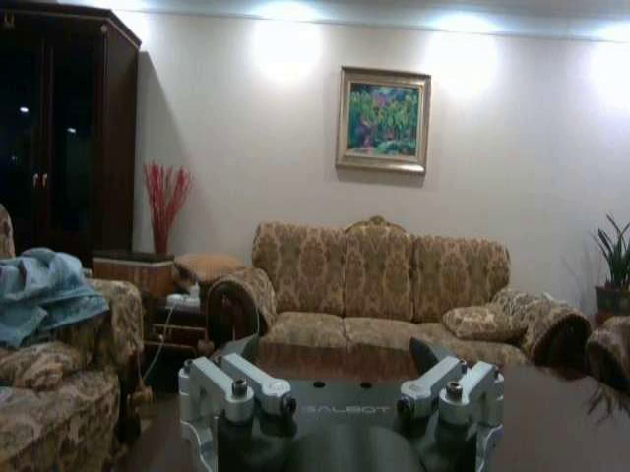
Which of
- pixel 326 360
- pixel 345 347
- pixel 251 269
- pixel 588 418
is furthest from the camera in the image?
pixel 251 269

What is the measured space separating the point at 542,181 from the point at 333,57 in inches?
80.37

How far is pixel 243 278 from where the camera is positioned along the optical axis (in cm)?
212.1

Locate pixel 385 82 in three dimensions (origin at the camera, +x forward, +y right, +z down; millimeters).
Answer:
(2817, 588, -1035)

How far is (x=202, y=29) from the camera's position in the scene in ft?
9.39

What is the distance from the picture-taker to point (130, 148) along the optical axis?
2786 millimetres

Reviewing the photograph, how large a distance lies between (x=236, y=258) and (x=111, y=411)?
1691 millimetres

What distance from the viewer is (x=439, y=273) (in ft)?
8.19

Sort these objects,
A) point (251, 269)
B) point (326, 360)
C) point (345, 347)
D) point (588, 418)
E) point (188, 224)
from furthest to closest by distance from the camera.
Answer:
point (188, 224), point (251, 269), point (345, 347), point (326, 360), point (588, 418)

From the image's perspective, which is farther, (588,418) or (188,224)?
(188,224)

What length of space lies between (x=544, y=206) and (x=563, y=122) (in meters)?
0.58

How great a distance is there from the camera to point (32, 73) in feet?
8.06

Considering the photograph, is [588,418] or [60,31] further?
[60,31]

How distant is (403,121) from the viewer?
9.311 ft

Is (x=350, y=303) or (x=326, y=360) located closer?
(x=326, y=360)

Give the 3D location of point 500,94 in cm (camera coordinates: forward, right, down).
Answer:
(282.7, 161.6, -95.7)

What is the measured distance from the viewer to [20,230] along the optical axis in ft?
7.98

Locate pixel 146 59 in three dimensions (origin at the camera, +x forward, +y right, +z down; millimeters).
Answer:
(2872, -1555, -1211)

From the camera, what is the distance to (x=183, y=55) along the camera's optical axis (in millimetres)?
2867

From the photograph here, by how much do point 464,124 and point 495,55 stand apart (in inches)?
21.14

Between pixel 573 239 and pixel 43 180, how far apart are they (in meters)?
4.42

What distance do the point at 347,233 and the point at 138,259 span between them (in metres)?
1.53

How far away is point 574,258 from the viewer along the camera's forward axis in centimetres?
282.3
